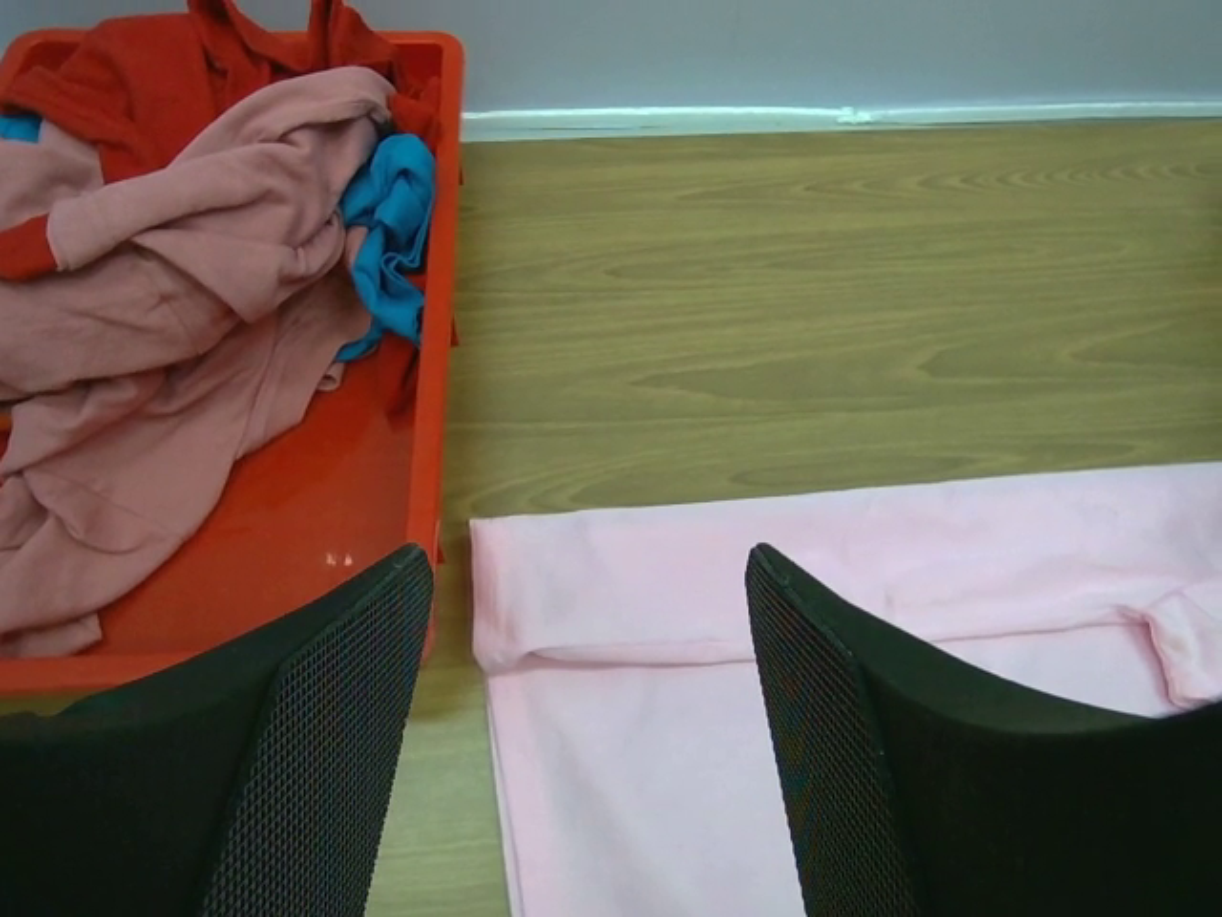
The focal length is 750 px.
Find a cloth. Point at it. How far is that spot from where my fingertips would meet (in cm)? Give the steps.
Where the fingertips would meet: at (583, 562), depth ≈ 14.9 cm
Cloth: at (388, 199), depth ≈ 41.2 cm
Ahead = object depth - fingertip depth = 41.2 - 14.9 = 26.3 cm
Right of the fingertips ≈ -12.0 cm
Down from the fingertips ≈ -16.7 cm
Distance = sqrt(ahead^2 + right^2 + down^2) = sqrt(26.3^2 + (-12.0)^2 + (-16.7)^2) = 33.4 cm
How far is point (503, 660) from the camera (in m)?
0.380
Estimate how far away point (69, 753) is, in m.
0.053
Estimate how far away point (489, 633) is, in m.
0.385
